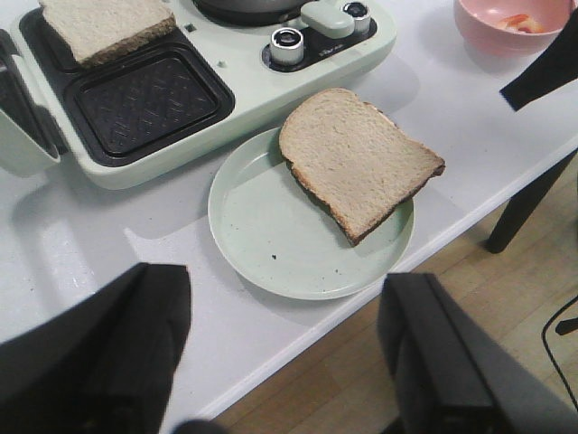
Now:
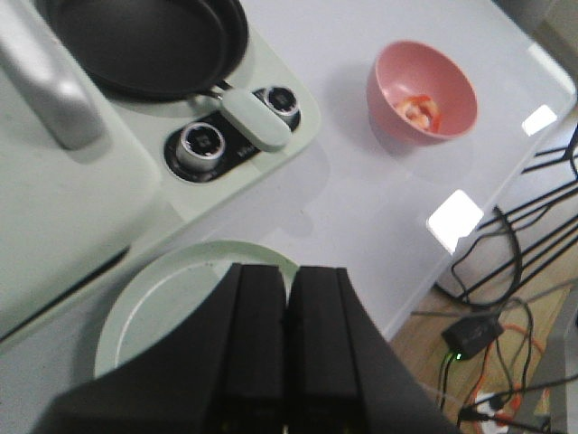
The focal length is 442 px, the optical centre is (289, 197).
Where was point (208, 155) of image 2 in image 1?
[289, 46]
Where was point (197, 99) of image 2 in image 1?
[289, 22]
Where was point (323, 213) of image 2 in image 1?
[410, 117]
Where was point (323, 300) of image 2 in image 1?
on the gripper
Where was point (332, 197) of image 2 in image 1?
[420, 105]
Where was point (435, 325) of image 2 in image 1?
out of view
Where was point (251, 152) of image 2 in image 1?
[330, 53]
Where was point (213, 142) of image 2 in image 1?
[294, 38]
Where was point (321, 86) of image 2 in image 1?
[414, 24]
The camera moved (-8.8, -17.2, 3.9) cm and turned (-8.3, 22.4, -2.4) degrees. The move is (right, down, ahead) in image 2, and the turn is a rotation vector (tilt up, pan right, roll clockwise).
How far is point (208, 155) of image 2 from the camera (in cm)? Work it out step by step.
In image 1: (289, 46)
Lens distortion: small
With the camera's turn undone = (289, 46) rotated by (8.3, -22.4, 2.4) degrees = (109, -50)
Disparity in y = -50 - 155 = -205 px
Pixels from centre = -50 - 197 = -247 px
Depth = (focal length · move down - pixels from centre · move ahead) / disparity = (442 · (-17.2) - (-247) · 3.9) / (-205) = (-7602.4 - (-963.3)) / (-205) = -6639.1 / (-205) = 32.4 cm
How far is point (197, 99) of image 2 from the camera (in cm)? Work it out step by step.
In image 1: (289, 22)
Lens distortion: small
With the camera's turn undone = (289, 22) rotated by (8.3, -22.4, 2.4) degrees = (110, -80)
Disparity in y = -80 - 99 = -179 px
Pixels from centre = -80 - 197 = -277 px
Depth = (focal length · move down - pixels from centre · move ahead) / disparity = (442 · (-17.2) - (-277) · 3.9) / (-179) = (-7602.4 - (-1080.3)) / (-179) = -6522.1 / (-179) = 36.4 cm
